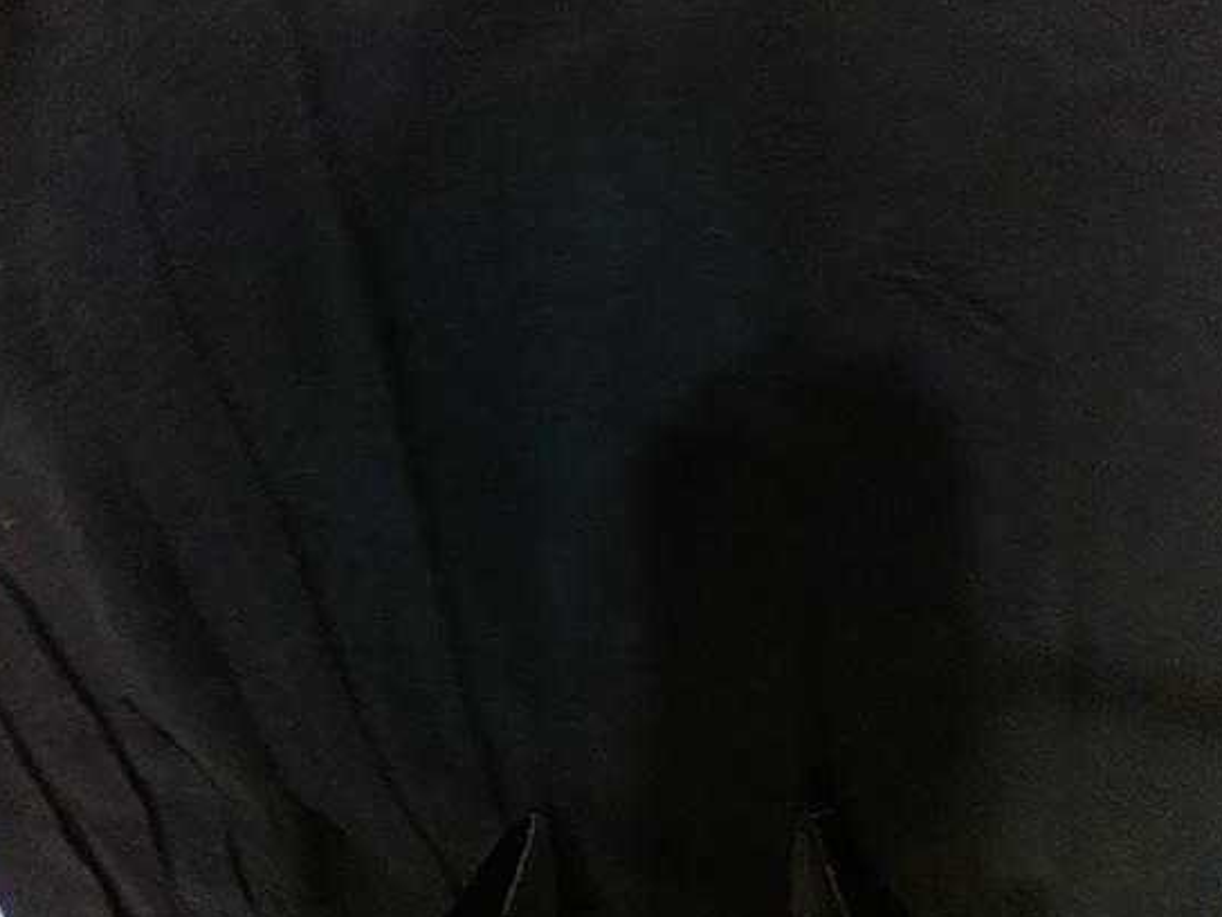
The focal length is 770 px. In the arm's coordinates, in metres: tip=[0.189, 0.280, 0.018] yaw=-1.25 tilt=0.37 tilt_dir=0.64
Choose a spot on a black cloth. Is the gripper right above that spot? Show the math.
Black cloth: at (639, 383)
Going straight down, the gripper lands at: (676, 839)
Error right in the picture ≈ -0.003 m
Error up in the picture ≈ 0.061 m
Picture right, in the arm's axes = (cos(yaw), sin(yaw)) = (cos(-1.25), sin(-1.25)) = (0.315, -0.949)
Picture up, in the arm's axes = (-sin(yaw), cos(yaw)) = (0.949, 0.315)
Move = error right × picture right + error up × picture up = -0.003 × (0.315, -0.949) + 0.061 × (0.949, 0.315) = (0.057, 0.022) m
Goal = tip + move = (0.189, 0.280) + (0.057, 0.022) = (0.246, 0.302) m
Distance to move = √(0.057² + 0.022²) = 0.061 m
Lined up (within 0.02 m)? 0.061 ≥ 0.02, so no
